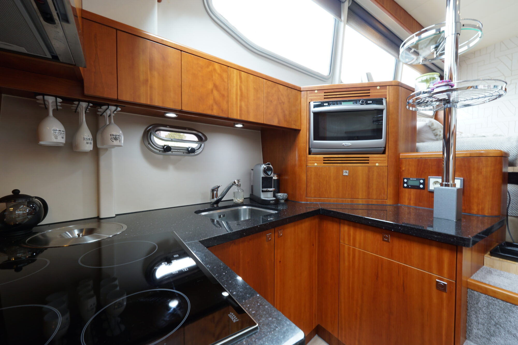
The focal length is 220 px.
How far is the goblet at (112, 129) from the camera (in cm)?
93.5
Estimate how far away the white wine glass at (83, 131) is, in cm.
88.1
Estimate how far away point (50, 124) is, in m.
0.765
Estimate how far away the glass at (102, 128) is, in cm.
95.2
